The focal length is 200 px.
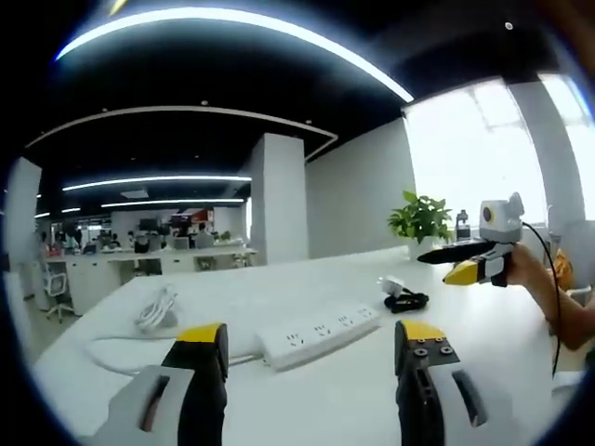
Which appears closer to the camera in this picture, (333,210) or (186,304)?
(186,304)

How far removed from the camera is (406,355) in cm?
7.0

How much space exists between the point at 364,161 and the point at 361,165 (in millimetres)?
104

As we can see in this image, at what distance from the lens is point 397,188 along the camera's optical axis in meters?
2.462

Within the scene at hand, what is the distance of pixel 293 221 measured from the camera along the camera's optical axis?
294.5cm

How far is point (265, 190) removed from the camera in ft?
8.984

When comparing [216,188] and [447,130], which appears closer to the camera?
[447,130]

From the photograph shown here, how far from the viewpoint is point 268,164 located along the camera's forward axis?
277.4 cm

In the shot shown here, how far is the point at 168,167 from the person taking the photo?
3369 millimetres

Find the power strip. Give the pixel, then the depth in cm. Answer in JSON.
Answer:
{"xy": [315, 334], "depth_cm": 25.0}

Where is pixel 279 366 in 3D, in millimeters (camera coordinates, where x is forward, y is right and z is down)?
(201, -34, 162)

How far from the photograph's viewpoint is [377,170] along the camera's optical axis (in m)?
2.730

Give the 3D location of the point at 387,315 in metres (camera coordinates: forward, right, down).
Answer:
(0.342, 0.157, 0.159)

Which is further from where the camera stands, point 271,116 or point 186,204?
point 186,204

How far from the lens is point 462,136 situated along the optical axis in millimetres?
1562

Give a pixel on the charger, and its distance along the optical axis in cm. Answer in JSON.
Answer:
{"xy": [400, 295], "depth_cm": 40.3}

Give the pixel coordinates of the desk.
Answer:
(306, 409)

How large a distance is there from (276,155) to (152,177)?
3137 mm

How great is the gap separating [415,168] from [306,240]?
1.910 metres

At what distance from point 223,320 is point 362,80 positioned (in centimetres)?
270.2
